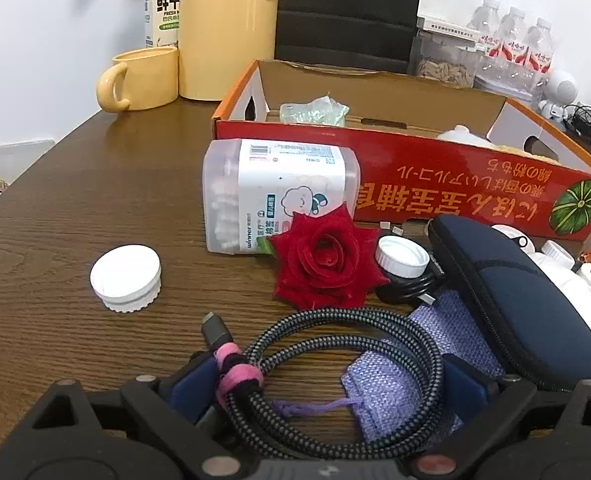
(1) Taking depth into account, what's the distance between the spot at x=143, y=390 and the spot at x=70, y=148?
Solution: 38.4cm
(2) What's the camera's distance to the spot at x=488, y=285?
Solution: 14.7cm
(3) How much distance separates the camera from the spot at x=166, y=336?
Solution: 17.4cm
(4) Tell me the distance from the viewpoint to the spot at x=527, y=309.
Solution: 13.1cm
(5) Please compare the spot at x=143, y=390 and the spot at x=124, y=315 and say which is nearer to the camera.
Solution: The spot at x=143, y=390
